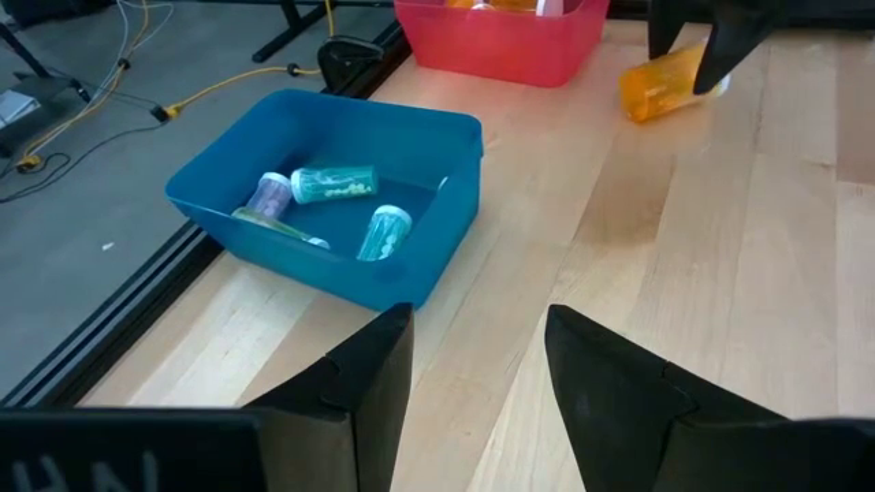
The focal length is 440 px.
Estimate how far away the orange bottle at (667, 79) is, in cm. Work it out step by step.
Actual size ~ 4.2 cm
Edge pixels: (659, 57), (678, 108)
Apparent size = sqrt((678 - 659)**2 + (108 - 57)**2) = 54 px
Distance = focal length * actual size / apparent size = 440 * 4.2 / 54 = 34.2 cm
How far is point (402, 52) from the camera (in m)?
0.486
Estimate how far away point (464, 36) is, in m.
0.420
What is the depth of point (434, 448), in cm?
22.2
